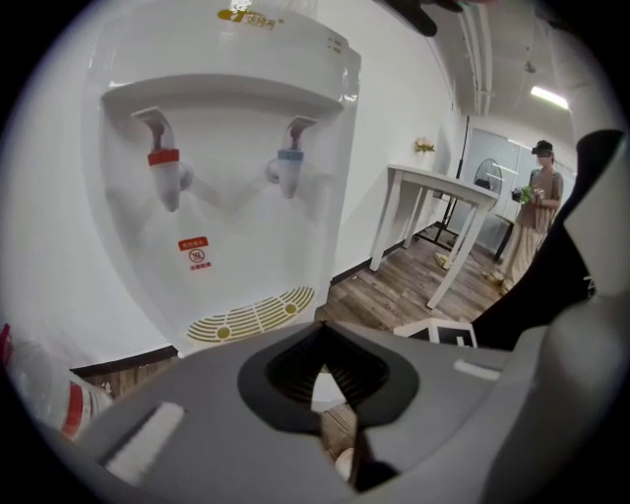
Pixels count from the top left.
point (351, 309) minus point (269, 283) depth (cm): 53.3
point (240, 250) distance from point (210, 257) (cm): 3.9
range point (269, 283) to point (353, 160) (cm): 60.5
point (351, 309) → point (213, 216) length (cm): 77.8
point (240, 250) camera depth (cm): 17.9
nearest pick (point (353, 160), point (210, 257)): point (210, 257)
farther target (point (213, 216), point (297, 247)): point (297, 247)
